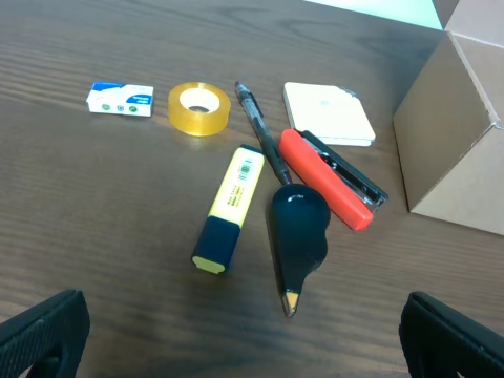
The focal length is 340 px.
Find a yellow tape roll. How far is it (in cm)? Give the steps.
Position in the image: (198, 101)
Edges: (169, 109), (229, 109)
Size in the image = 229 − 169 = 60 px
Physical size ≈ 5.3 cm
Depth = focal length × physical size / size in the image = 340 × 5.3 / 60 = 30.0 cm
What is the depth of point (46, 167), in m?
0.254
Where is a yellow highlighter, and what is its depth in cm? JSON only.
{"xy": [212, 253], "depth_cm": 21.7}
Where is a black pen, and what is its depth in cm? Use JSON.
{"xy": [250, 104], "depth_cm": 32.9}
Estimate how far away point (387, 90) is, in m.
0.409
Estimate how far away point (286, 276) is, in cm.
22.2
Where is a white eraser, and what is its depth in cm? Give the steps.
Position in the image: (114, 98)
Edges: (89, 96), (151, 101)
Size in the image = √((151 − 89)² + (101 − 96)²) = 62 px
Physical size ≈ 5.3 cm
Depth = focal length × physical size / size in the image = 340 × 5.3 / 62 = 29.1 cm
